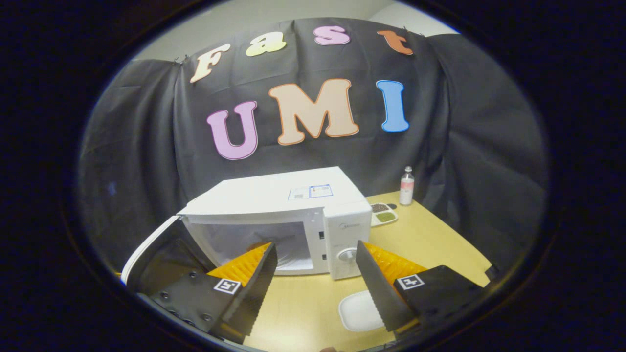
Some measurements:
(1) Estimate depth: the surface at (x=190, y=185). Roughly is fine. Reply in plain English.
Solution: Relative to the camera, the surface at (x=190, y=185) sits at a depth of 73 cm.
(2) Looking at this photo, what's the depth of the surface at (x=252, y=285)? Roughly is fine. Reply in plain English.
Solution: The surface at (x=252, y=285) sits 7 cm from the camera.
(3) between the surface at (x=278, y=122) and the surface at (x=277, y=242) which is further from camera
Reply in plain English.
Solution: Of the surface at (x=278, y=122) and the surface at (x=277, y=242), the more distant from the viewpoint is the surface at (x=278, y=122).
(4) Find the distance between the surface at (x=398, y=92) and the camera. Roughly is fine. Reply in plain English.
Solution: Relative to the camera, the surface at (x=398, y=92) sits at a depth of 56 cm.
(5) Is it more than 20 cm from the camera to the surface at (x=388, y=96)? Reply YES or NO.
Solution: YES
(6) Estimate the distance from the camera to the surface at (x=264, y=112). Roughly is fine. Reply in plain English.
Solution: Seen from the camera, the surface at (x=264, y=112) lies at a depth of 62 cm.
